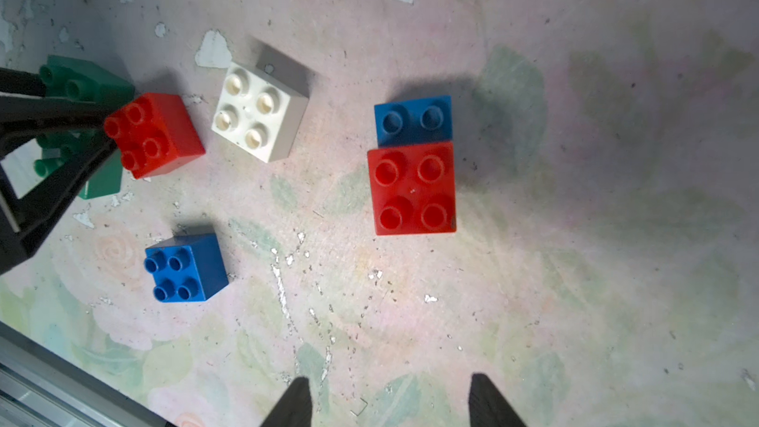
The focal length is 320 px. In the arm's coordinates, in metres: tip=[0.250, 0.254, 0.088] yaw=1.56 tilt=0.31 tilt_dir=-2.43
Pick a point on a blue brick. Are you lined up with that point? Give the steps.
Blue brick: at (185, 267)
Going straight down, the gripper lands at: (412, 273)
Gap right in the image ≈ -0.122 m
Gap up in the image ≈ 0.000 m
Image right, in the arm's axes = (cos(yaw), sin(yaw)) = (cos(1.56), sin(1.56)) = (0.011, 1.000)
Image up, in the arm's axes = (-sin(yaw), cos(yaw)) = (-1.000, 0.011)
Move = gap right * image right + gap up * image up = -0.122 * (0.011, 1.000) + 0.000 * (-1.000, 0.011) = (-0.001, -0.122) m
New position = tip + move = (0.250, 0.254) + (-0.001, -0.122) = (0.249, 0.132) m
Length of the move = sqrt((-0.001)^2 + (-0.122)^2) = 0.122 m
Lined up (within 0.02 m)? 0.122 >= 0.02, so no
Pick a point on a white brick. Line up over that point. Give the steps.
White brick: at (260, 113)
Going straight down, the gripper lands at: (412, 273)
Gap right in the image ≈ -0.068 m
Gap up in the image ≈ 0.075 m
Image right, in the arm's axes = (cos(yaw), sin(yaw)) = (cos(1.56), sin(1.56)) = (0.011, 1.000)
Image up, in the arm's axes = (-sin(yaw), cos(yaw)) = (-1.000, 0.011)
Move = gap right * image right + gap up * image up = -0.068 * (0.011, 1.000) + 0.075 * (-1.000, 0.011) = (-0.076, -0.067) m
New position = tip + move = (0.250, 0.254) + (-0.076, -0.067) = (0.174, 0.187) m
Length of the move = sqrt((-0.076)^2 + (-0.067)^2) = 0.101 m
Already lined up (within 0.02 m)? 0.101 >= 0.02, so no
